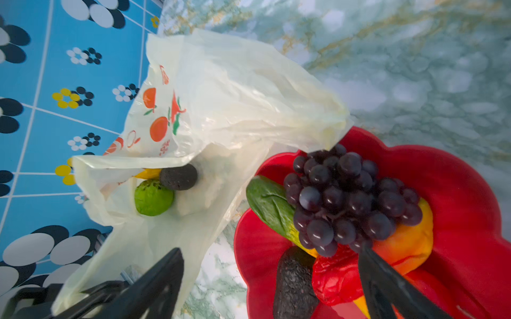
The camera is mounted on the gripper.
[request] Splitting the picture with one vertical line so the dark round fruit at pixel (391,201) and the green fruit at pixel (153,196) land on different sides, which side gets the dark round fruit at pixel (391,201): right or left?
[reply] Right.
[request] If the robot was trying to centre the dark round fruit at pixel (391,201), did its aim overshoot to the left?
[reply] Yes.
[request] Would a camera move just long enough to touch the green fruit at pixel (153,196) be too short to touch the dark round fruit at pixel (391,201)?
[reply] No.
[request] With a depth crop keeping only points farther than some threshold, which of the dark round fruit at pixel (391,201) or the green fruit at pixel (153,196) could be kept while the other is removed?
[reply] The green fruit.
[request] To move the red plate at pixel (469,260) away from the middle of the image, do I slide it left or right?
[reply] Right.
